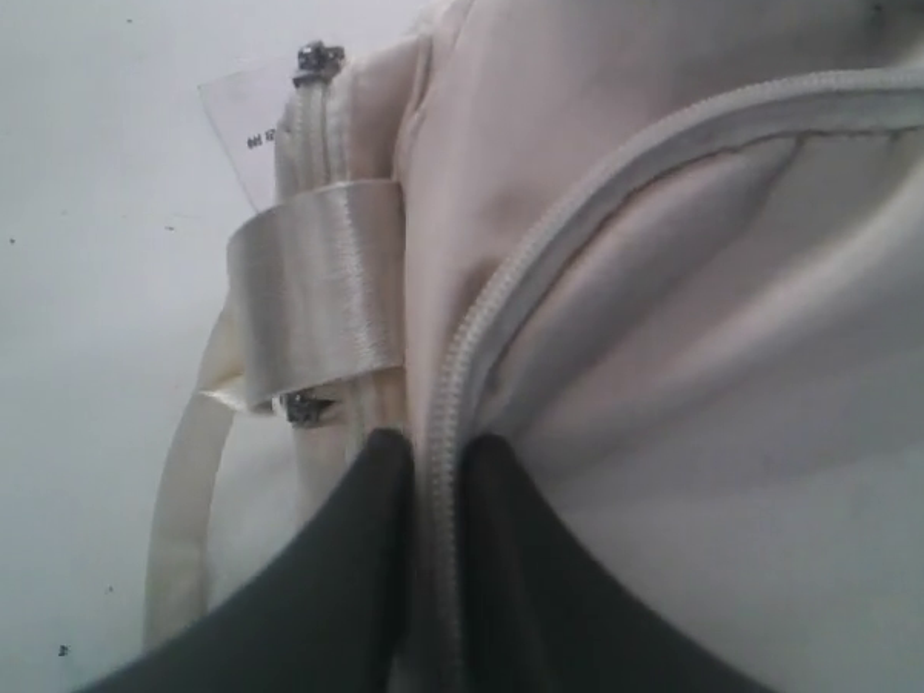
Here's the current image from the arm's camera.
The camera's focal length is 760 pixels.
On which side, left or right, of the fingers is the bag at (609, 235)?
a. right b. left
Answer:
a
How much does the wrist need to advance for the fingertips to be even with the bag at (609, 235)?
a. 0.008 meters b. 0.004 meters c. 0.015 meters d. 0.027 meters
Answer:
d
In camera terms, does the TCP go up or down to point at the bag at (609, 235)?
a. down b. up
Answer:
b
